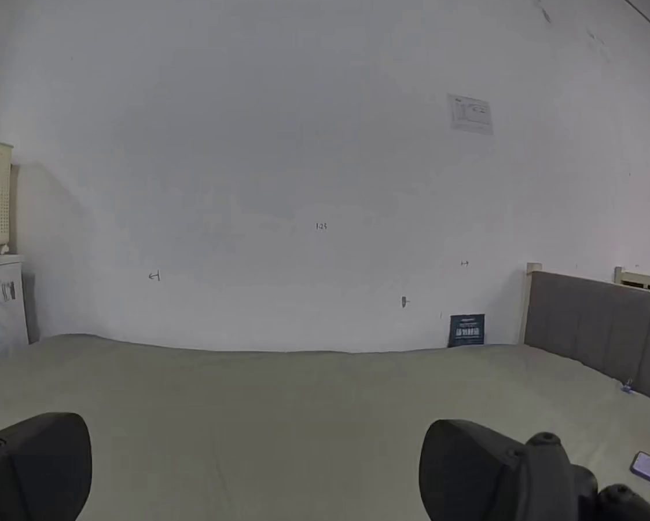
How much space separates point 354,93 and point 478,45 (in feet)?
2.395

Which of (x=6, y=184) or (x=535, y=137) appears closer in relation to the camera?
(x=6, y=184)

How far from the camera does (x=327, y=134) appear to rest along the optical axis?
3.952 ft

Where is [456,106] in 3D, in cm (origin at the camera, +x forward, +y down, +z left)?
(126.8, -65.2, -58.9)

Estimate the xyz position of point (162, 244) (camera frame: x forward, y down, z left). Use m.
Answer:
(1.144, -0.064, 0.613)

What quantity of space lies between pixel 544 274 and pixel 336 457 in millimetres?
1143

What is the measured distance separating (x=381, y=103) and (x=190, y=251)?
0.956 meters

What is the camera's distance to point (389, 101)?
4.031 feet

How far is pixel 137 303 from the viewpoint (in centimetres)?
113.9

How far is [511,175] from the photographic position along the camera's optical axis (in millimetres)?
1323

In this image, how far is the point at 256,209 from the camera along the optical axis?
3.890 feet

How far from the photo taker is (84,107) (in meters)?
1.053

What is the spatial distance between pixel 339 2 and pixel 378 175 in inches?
32.20

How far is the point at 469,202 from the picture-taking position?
1.297 m

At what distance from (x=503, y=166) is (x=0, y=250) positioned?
2.222 meters

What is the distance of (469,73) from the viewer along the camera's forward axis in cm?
126.8

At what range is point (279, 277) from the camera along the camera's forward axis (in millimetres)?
1208

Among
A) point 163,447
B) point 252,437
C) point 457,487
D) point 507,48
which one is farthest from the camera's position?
point 507,48

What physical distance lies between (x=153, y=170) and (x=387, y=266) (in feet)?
3.232

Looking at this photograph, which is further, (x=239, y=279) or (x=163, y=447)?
(x=239, y=279)

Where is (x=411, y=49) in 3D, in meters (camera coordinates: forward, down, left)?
(1.227, -0.903, -0.413)

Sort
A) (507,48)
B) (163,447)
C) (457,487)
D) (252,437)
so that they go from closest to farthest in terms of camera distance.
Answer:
(457,487), (163,447), (252,437), (507,48)
